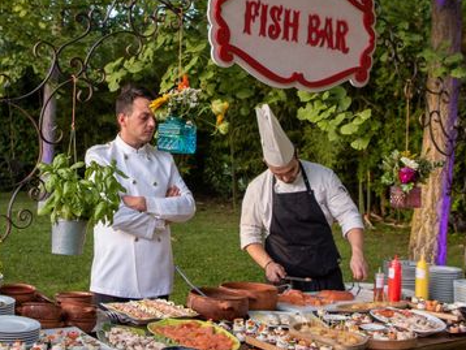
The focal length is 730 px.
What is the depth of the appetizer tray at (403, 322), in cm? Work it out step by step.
Edges: (370, 311), (446, 330)
Physical size ~ 32.7 cm
Size in the image = sqrt((446 - 370)**2 + (330 - 311)**2) = 78 px
Distance from the camera = focal length * physical size / size in the image = 730 * 32.7 / 78 = 306.0 cm
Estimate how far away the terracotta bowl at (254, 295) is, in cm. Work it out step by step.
Edges: (221, 287), (278, 290)
Physical size ~ 25.0 cm
Size in the image = sqrt((278 - 221)**2 + (290 - 287)**2) = 57 px
Distance from the camera = focal length * physical size / size in the image = 730 * 25.0 / 57 = 320.2 cm
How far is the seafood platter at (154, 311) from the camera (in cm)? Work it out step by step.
Edges: (99, 304), (198, 314)
Physical size ~ 39.4 cm
Size in the image = sqrt((198 - 99)**2 + (314 - 304)**2) = 100 px
Distance from the camera = focal length * physical size / size in the image = 730 * 39.4 / 100 = 287.6 cm
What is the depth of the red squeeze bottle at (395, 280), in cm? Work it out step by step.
Edges: (395, 256), (395, 303)
Physical size ~ 22.4 cm
Size in the image = 303 - 256 = 47 px
Distance from the camera = focal length * physical size / size in the image = 730 * 22.4 / 47 = 347.9 cm
